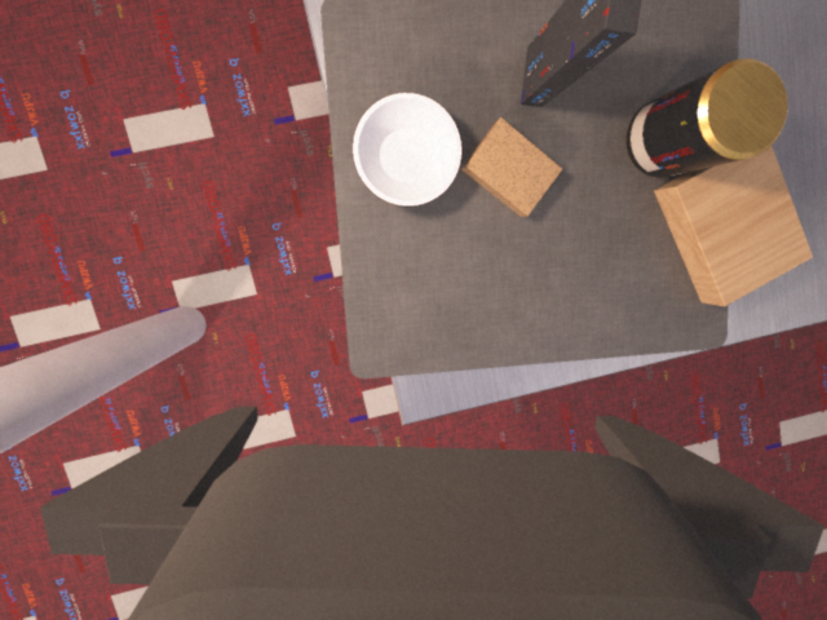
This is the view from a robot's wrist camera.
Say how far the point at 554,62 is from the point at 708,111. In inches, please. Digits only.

4.8

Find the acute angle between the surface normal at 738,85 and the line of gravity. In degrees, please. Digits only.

0

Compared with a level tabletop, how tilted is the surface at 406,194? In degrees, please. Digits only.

54

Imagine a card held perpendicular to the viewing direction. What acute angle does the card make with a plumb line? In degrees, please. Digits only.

80

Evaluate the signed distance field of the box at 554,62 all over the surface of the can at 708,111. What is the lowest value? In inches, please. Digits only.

3.4

